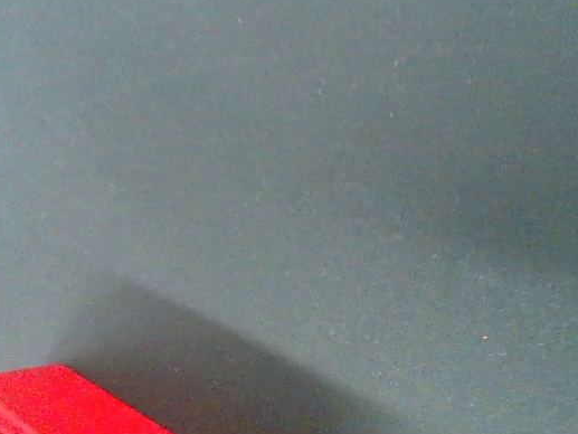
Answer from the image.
- What's the depth of the dark table at (351, 173) in this frame? (Unit: millimeters)
- Around 195 mm
- Let me know the depth of point (237, 364). (Unit: millimeters)
- Around 202 mm
- Estimate how far from the lens point (480, 328) is. (Unit: millimeters)
- Around 169 mm
- Estimate the distance from the camera to point (540, 279). (Unit: millimeters)
- Around 165 mm
- Are the camera and point (182, 329) more than 89 mm apart?
- Yes
